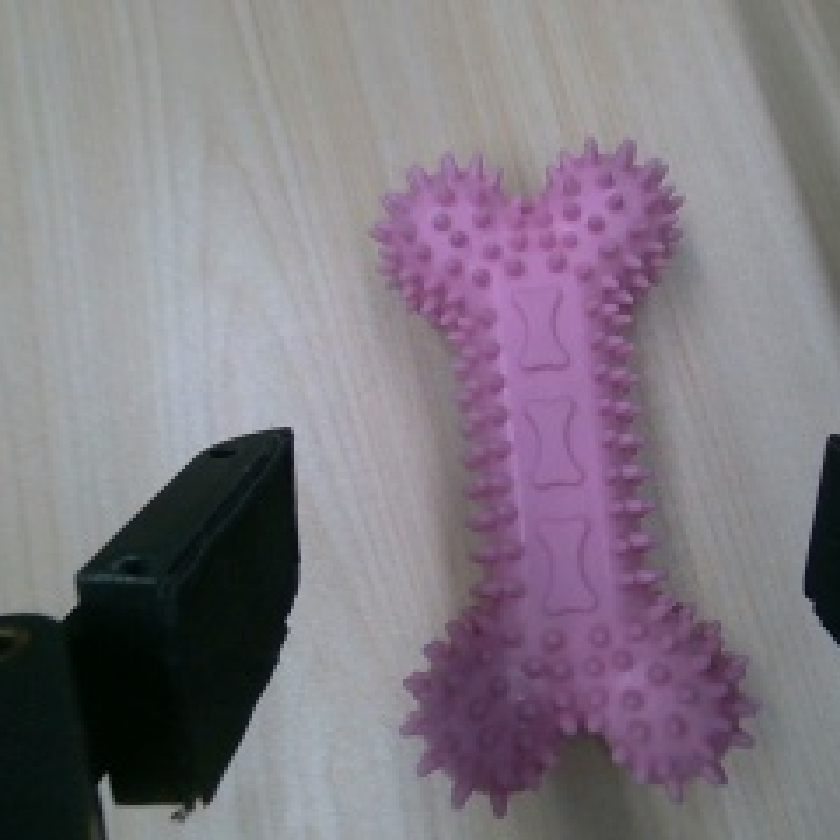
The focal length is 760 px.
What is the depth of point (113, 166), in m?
0.180
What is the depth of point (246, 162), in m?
0.177
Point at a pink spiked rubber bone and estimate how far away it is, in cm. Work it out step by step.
Location: (579, 652)
Opposite edges: (537, 198), (580, 728)
Size in the image = √((580 − 537)² + (728 − 198)²) = 532 px
Real size ≈ 9.4 cm
Depth = focal length × real size / size in the image = 760 × 9.4 / 532 = 13.4 cm
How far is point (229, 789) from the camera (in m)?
0.149
